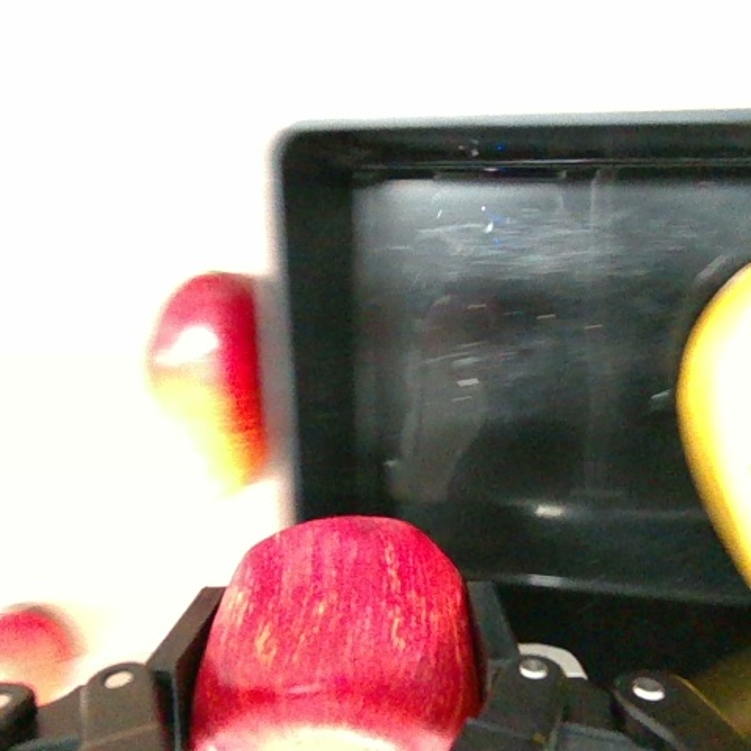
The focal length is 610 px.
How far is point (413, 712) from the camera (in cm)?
11.3
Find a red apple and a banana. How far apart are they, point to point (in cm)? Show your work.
Red apple: at (343, 610), depth ≈ 12.7 cm
Banana: at (750, 456), depth ≈ 25.7 cm
Gap across the image ≈ 16.5 cm
Depth gap = 25.7 − 12.7 = 13.0 cm
Total distance = √(gap across the image² + depth gap²) = √(16.5² + 13.0²) = 21.0 cm
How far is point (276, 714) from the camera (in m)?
0.111
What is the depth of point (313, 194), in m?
0.235
